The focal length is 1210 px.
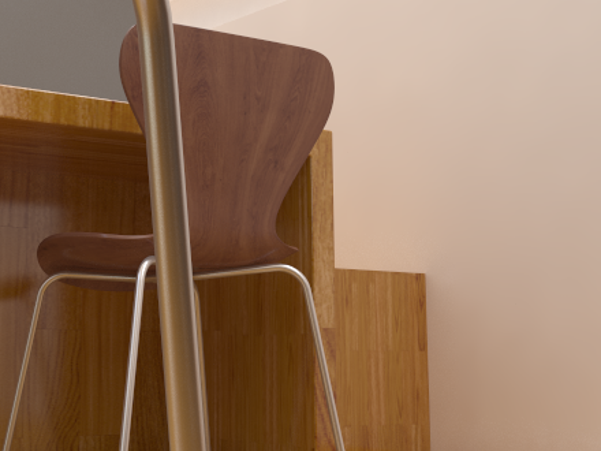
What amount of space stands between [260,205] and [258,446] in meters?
0.53

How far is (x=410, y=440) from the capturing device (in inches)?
112

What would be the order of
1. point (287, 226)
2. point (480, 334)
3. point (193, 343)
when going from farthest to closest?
1. point (480, 334)
2. point (287, 226)
3. point (193, 343)

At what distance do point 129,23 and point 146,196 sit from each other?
0.36 metres

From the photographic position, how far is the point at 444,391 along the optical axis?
2.86 m

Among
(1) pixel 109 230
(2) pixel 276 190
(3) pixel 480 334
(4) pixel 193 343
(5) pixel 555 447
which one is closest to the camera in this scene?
(4) pixel 193 343

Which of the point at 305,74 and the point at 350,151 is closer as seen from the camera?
the point at 305,74

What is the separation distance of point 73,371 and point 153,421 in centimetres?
20

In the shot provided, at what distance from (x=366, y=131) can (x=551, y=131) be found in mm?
576

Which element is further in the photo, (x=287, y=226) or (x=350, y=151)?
(x=350, y=151)

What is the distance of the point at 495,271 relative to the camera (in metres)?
2.76

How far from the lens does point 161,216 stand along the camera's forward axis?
1.31 feet

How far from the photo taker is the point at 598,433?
254 centimetres

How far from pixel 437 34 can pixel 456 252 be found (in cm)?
53

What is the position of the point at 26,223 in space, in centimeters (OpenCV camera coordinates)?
(-51, 0, 221)

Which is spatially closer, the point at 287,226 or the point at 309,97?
the point at 309,97

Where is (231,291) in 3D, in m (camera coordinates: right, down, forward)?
(-0.13, 0.12, 2.23)

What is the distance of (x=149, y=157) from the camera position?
1.31 feet

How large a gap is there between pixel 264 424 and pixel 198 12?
2.27 metres

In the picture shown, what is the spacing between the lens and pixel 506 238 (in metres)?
2.75

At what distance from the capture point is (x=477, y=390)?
110 inches

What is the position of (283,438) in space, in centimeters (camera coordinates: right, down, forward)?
(-3, 36, 209)

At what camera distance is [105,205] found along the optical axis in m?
2.33
